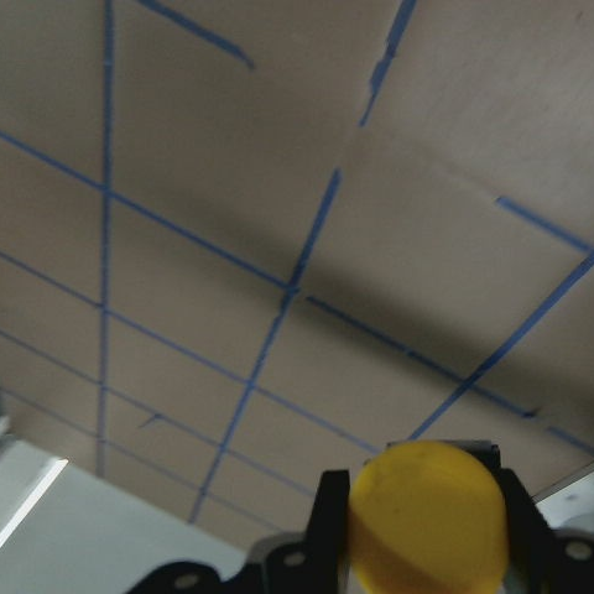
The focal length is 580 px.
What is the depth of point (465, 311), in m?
0.611
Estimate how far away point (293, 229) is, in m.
0.608
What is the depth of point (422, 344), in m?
0.671
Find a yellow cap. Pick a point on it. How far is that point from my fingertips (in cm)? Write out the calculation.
Where the fingertips would meet: pixel (417, 504), depth ≈ 16.0 cm
Yellow cap: pixel (426, 516), depth ≈ 12.9 cm
Forward = object depth - fingertip depth = 12.9 - 16.0 = -3.1 cm
Right of the fingertips ≈ 0.0 cm
Down from the fingertips ≈ -0.8 cm
Straight-line distance = √(forward² + right² + down²) = √((-3.1)² + 0.0² + (-0.8)²) = 3.2 cm
